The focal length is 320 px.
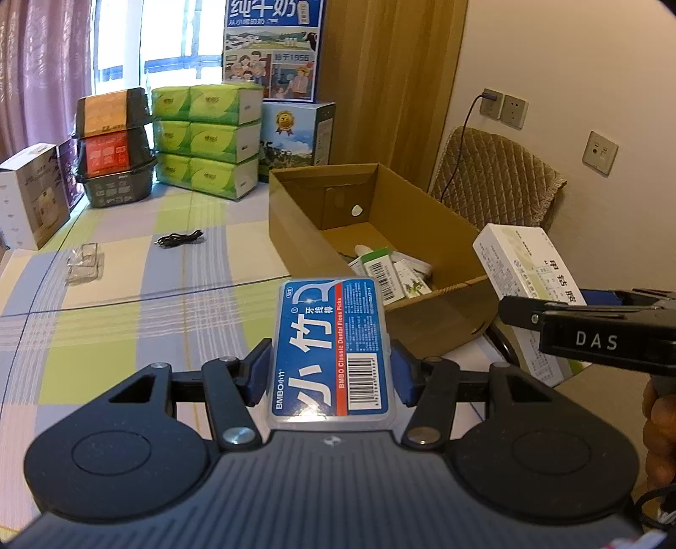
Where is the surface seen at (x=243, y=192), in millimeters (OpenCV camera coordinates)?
(-196, -169, 670)

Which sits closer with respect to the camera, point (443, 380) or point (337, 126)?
point (443, 380)

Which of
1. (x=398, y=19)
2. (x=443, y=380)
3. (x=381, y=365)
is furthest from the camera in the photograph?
(x=398, y=19)

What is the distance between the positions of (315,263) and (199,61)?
168.9 cm

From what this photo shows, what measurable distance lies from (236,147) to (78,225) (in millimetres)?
397

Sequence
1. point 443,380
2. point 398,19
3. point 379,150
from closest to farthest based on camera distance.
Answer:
1. point 443,380
2. point 398,19
3. point 379,150

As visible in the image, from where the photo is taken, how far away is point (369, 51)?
28.39 inches

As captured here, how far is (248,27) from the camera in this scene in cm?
52.7

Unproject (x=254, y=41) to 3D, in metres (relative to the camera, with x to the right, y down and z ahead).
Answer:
(-0.172, -0.502, 0.550)

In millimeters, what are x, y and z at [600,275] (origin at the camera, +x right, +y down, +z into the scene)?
(677, 18, 580)

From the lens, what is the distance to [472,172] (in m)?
0.85

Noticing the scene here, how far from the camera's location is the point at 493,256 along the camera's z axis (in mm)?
199

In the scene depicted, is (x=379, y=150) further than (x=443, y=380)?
Yes

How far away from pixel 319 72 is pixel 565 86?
63.6 cm

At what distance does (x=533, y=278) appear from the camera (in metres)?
0.18

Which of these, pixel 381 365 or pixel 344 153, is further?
pixel 344 153

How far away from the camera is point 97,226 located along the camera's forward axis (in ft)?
1.72

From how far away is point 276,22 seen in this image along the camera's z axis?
20.63 inches

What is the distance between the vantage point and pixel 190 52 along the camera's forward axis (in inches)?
51.58

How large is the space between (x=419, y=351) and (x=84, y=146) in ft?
2.42

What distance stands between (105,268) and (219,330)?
25.7 centimetres

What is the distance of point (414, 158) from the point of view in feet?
3.34

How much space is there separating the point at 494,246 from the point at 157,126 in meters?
0.74
